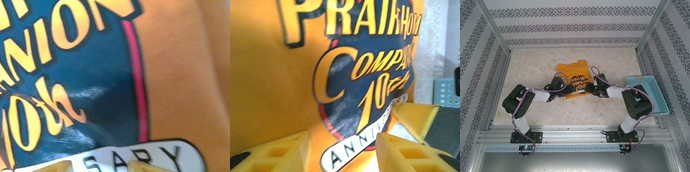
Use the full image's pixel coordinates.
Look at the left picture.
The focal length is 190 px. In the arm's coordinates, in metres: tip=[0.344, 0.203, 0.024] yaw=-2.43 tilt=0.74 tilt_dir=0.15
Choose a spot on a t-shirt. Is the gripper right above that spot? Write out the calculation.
T-shirt: pixel (179, 75)
Spot straight below the gripper: (104, 168)
Gap right in the picture ≈ 0.034 m
Gap up in the picture ≈ 0.044 m
Picture right, in the arm's axes = (cos(yaw), sin(yaw)) = (cos(-2.43), sin(-2.43)) = (-0.757, -0.653)
Picture up, in the arm's axes = (-sin(yaw), cos(yaw)) = (0.653, -0.757)
Move = gap right × picture right + gap up × picture up = 0.034 × (-0.757, -0.653) + 0.044 × (0.653, -0.757) = (0.003, -0.056) m
Target = tip + move = (0.344, 0.203) + (0.003, -0.056) = (0.347, 0.147) m
Length of the move = √(0.003² + (-0.056)²) = 0.056 m
Lined up (within 0.02 m)? 0.056 ≥ 0.02, so no
